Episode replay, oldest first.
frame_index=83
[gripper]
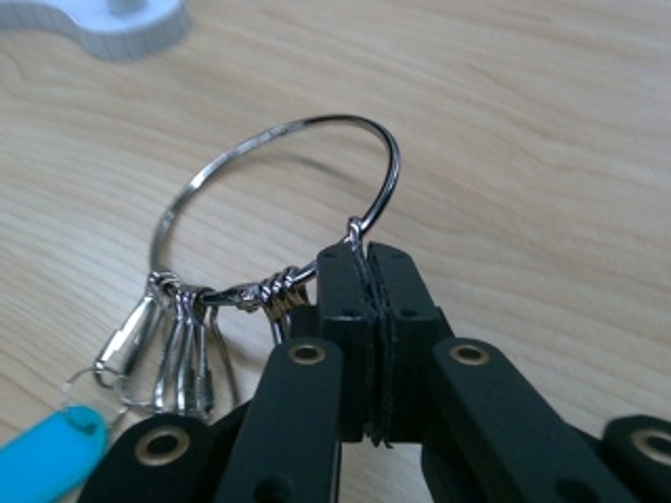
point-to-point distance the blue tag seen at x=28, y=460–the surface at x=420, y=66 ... 21 centimetres
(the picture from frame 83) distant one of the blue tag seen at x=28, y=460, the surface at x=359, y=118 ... the surface at x=359, y=118
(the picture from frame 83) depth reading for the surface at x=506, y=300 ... 15 centimetres
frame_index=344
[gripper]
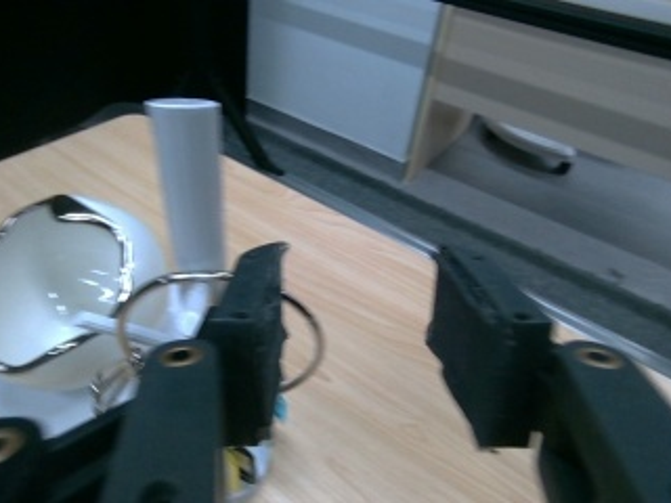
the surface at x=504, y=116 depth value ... 142 centimetres
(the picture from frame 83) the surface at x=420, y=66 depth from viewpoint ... 22 centimetres
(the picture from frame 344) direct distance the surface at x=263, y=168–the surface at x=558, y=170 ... 121 centimetres
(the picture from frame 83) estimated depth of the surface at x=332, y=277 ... 10 centimetres
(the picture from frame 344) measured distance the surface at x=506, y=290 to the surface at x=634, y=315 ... 153 centimetres
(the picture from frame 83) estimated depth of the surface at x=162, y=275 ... 15 centimetres
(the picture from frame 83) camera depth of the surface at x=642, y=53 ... 22 centimetres
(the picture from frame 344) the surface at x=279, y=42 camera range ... 170 centimetres
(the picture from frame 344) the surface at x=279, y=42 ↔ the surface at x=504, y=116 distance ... 86 centimetres
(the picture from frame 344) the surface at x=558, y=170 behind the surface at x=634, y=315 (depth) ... 56 centimetres
